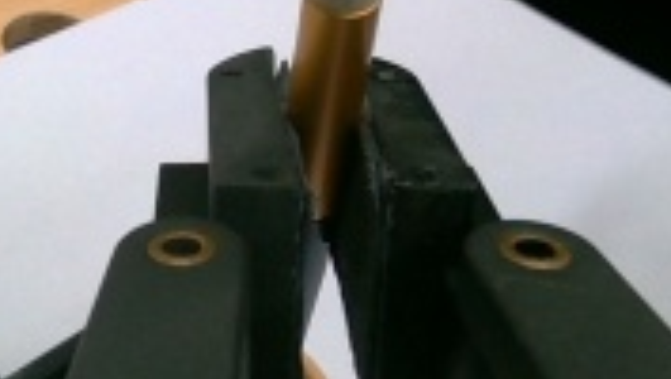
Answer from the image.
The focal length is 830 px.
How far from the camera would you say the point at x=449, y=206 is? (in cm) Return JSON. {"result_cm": 8.2}
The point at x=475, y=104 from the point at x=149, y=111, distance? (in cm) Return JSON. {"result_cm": 17.1}
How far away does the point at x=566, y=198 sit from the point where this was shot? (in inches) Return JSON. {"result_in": 15.9}
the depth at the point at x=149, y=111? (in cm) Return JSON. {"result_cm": 36.6}
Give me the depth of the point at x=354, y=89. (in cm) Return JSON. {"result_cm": 9.3}
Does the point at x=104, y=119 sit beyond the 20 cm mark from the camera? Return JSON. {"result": true}
